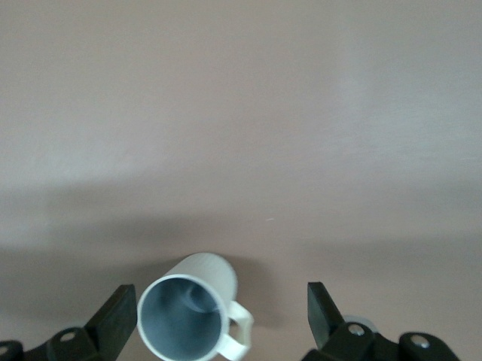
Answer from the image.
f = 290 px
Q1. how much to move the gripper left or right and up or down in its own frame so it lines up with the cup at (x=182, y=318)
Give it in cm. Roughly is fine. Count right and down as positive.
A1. (-5, 10)

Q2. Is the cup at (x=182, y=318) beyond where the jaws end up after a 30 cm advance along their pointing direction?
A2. No.

